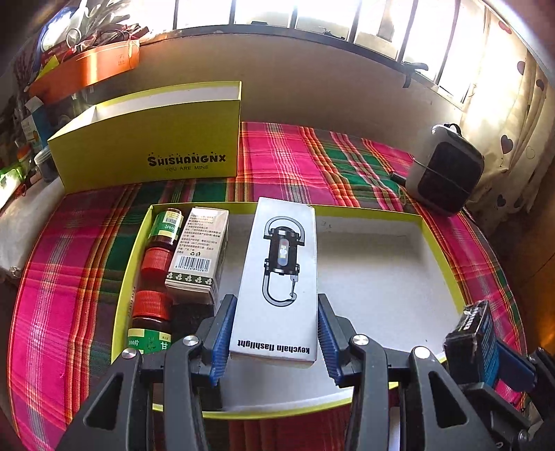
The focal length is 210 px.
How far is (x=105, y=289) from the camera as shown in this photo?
13.6cm

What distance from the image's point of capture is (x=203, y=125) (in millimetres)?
185

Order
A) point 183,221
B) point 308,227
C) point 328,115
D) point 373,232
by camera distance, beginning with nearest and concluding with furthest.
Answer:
point 308,227, point 183,221, point 373,232, point 328,115

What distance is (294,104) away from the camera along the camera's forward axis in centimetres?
43.0

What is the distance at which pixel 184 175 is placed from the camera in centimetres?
22.6

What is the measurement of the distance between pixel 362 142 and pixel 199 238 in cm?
40.7

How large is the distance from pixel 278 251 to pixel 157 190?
178 mm

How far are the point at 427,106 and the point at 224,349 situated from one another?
0.688m

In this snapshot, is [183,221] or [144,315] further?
[183,221]

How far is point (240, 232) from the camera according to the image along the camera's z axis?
189 millimetres

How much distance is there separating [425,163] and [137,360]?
14.09 inches

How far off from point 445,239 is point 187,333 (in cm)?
33.1

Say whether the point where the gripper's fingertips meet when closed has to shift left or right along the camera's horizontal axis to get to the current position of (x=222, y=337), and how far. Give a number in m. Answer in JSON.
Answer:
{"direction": "left", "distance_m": 0.023}

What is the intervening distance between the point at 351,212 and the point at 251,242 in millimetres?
111

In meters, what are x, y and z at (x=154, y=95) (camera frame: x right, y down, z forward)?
(-0.194, -0.237, 0.238)

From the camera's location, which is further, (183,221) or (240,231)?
(240,231)

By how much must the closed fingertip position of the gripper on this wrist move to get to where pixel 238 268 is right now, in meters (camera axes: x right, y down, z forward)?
(-0.029, -0.015, 0.037)

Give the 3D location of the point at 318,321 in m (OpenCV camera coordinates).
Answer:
(0.022, 0.039, 0.101)

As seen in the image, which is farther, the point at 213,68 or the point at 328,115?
the point at 328,115

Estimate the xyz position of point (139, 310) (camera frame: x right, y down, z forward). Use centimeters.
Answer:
(-8.2, 4.0, 10.5)

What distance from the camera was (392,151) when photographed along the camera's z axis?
0.401 metres

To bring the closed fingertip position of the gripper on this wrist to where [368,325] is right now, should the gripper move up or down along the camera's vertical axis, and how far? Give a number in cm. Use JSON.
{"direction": "down", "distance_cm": 3.1}

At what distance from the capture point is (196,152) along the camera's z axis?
20.7 centimetres

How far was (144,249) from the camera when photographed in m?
0.140

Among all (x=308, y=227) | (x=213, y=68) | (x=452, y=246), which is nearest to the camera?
(x=308, y=227)

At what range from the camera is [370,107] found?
1.373ft

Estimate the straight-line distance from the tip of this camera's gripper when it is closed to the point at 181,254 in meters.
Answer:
0.067
